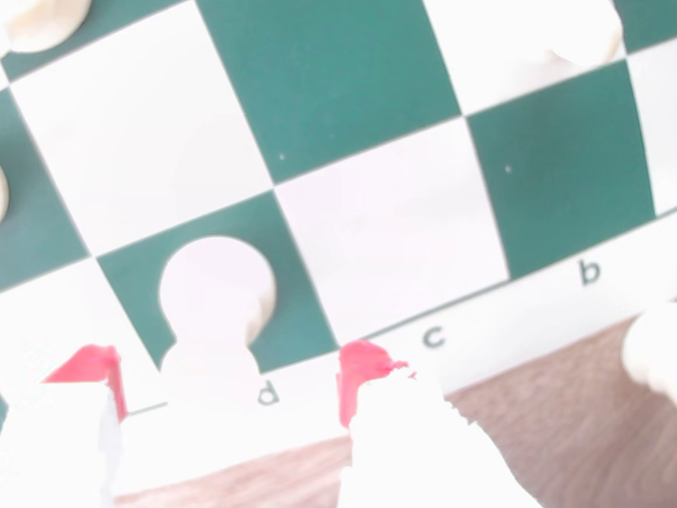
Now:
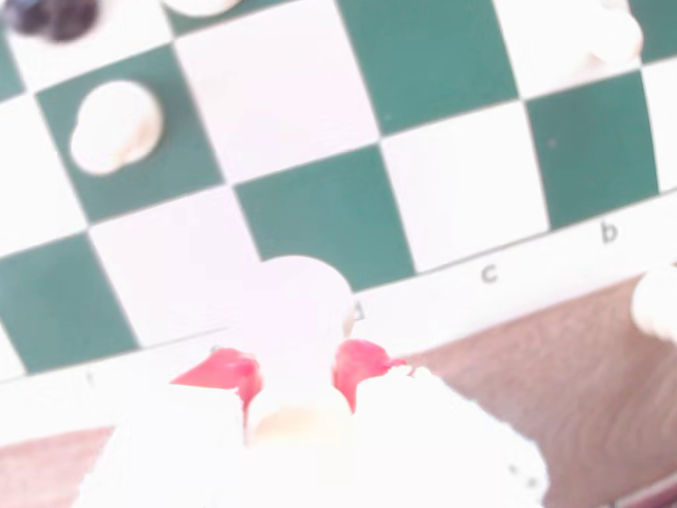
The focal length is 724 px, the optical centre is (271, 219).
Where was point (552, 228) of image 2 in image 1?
[514, 276]
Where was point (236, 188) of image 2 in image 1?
[103, 260]
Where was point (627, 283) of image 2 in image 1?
[617, 328]
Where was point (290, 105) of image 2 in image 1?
[155, 154]
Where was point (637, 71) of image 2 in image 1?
[622, 62]
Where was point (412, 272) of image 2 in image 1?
[334, 345]
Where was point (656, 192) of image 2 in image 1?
[652, 215]
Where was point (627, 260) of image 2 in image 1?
[615, 302]
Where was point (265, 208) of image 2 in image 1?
[141, 282]
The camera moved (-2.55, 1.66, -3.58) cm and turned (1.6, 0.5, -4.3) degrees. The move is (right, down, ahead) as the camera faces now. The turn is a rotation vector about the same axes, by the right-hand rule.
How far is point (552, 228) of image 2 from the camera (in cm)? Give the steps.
Match in image 1: (514, 276)
Lens distortion: too large to triangulate
Depth by eye ≈ 17.4 cm
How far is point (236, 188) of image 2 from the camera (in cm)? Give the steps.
Match in image 1: (103, 260)
Lens distortion: small
Corrected for the turn = (103, 260) rotated by (-1.6, -0.5, 4.3) degrees = (93, 267)
Parallax in x = 93 - 236 = -143 px
Pixels from centre = 93 - 271 = -178 px
Depth = (focal length · move right - pixels from centre · move ahead) / parallax = (724 · (-2.55) - (-178) · (-3.58)) / (-143) = (-1846.2 - 637.24) / (-143) = -2483.44 / (-143) = 17.4 cm
